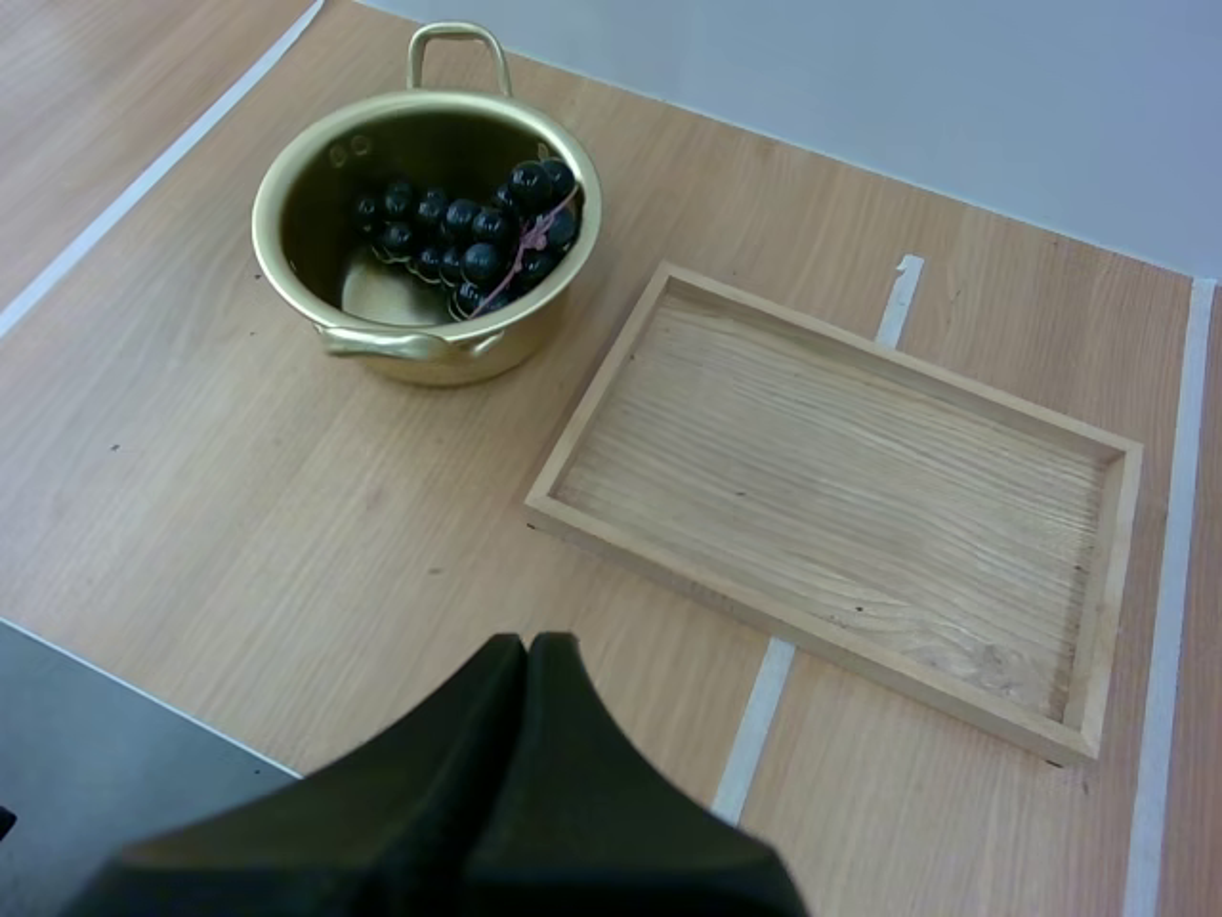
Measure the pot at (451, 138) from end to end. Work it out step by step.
Actual span ~ 16.1 cm
Edges: (340, 109), (537, 346)
Apparent span = sqrt((537 - 340)**2 + (346 - 109)**2) = 308 px
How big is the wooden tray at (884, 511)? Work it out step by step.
Actual span ~ 25.9 cm
Edges: (595, 378), (1118, 612)
Apparent span = sqrt((1118 - 595)**2 + (612 - 378)**2) = 573 px
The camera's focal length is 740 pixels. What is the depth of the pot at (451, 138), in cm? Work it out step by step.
Distance from the camera = focal length * actual span / apparent span = 740 * 16.1 / 308 = 38.7 cm
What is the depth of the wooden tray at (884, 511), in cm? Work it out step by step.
Distance from the camera = focal length * actual span / apparent span = 740 * 25.9 / 573 = 33.4 cm
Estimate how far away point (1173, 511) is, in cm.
37.0
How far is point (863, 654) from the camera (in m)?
0.312
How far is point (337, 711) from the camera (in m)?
0.317
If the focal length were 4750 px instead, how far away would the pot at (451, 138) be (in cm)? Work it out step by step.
Distance from the camera = focal length * actual span / apparent span = 4750 * 16.1 / 308 = 248.3 cm
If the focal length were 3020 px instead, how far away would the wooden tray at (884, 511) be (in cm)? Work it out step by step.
Distance from the camera = focal length * actual span / apparent span = 3020 * 25.9 / 573 = 136.5 cm
